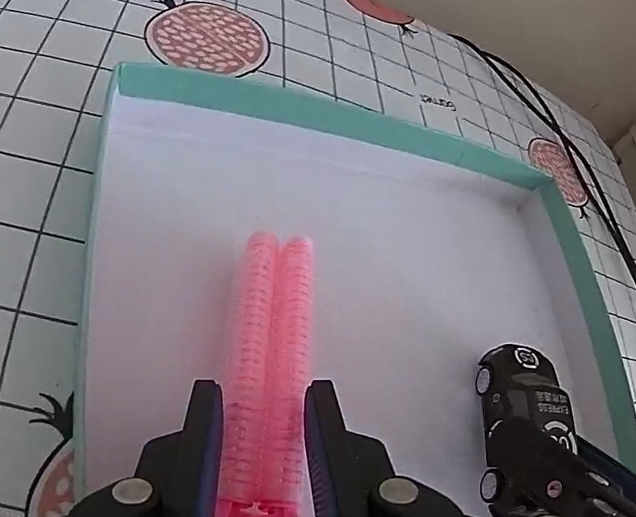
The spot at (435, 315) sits 8.1 inches from the camera.
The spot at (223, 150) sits 7.7 inches from the camera.
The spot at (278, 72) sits 9.7 inches from the camera.
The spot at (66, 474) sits 4.7 inches from the camera.
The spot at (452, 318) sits 8.3 inches from the camera.
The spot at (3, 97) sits 6.6 inches from the camera.
